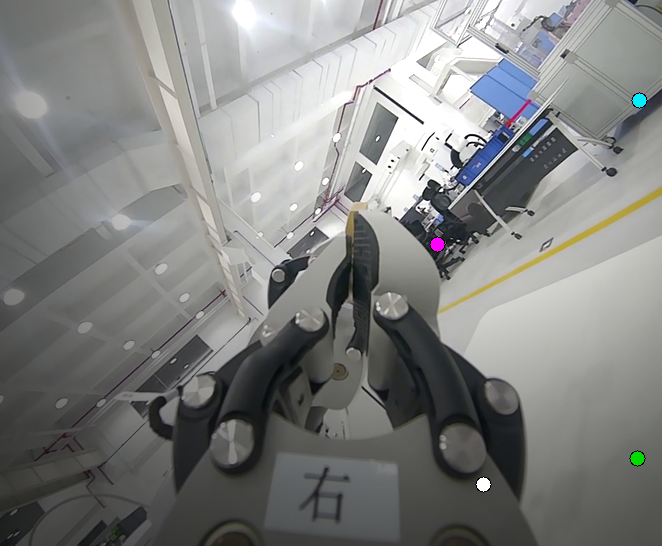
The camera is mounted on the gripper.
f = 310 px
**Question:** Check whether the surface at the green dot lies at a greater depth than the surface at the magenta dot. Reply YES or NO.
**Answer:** NO

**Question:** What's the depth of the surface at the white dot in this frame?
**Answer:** The depth of the surface at the white dot is 0.07 metres.

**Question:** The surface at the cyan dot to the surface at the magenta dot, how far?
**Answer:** Taking depth into account, the surface at the cyan dot and the surface at the magenta dot are 2.97 metres apart.

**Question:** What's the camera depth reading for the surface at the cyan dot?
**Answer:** The surface at the cyan dot sits 1.99 metres from the camera.

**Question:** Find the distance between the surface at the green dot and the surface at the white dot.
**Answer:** Straight-line distance, the surface at the green dot to the surface at the white dot: 0.30 metres.

